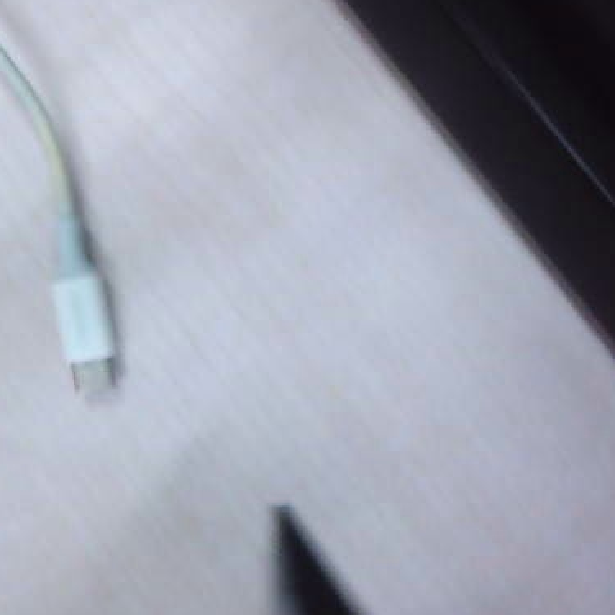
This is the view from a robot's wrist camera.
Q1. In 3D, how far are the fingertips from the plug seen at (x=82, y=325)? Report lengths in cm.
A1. 5.9

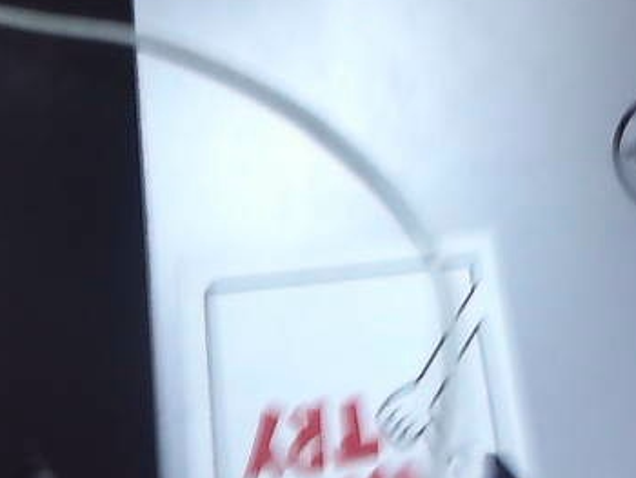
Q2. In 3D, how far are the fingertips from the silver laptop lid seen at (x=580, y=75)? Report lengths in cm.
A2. 19.5

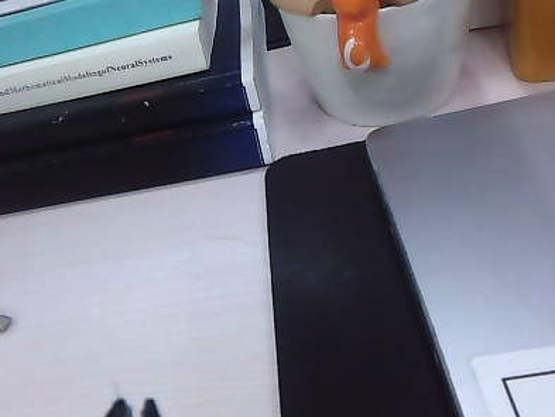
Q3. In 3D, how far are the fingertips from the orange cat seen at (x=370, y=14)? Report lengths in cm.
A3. 23.4

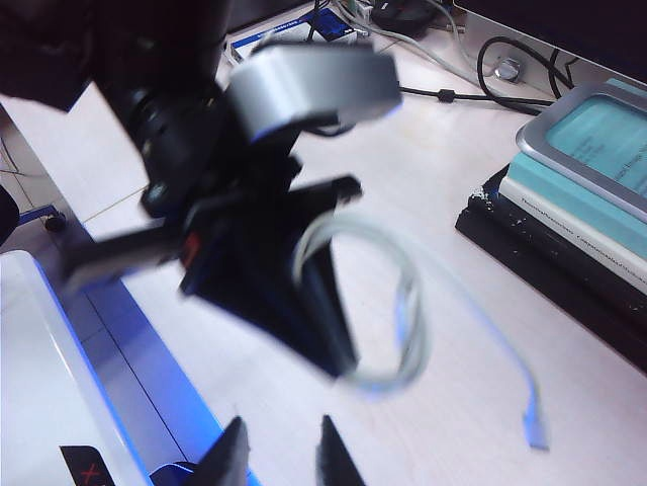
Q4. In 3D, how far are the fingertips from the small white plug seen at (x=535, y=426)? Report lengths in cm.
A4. 37.3

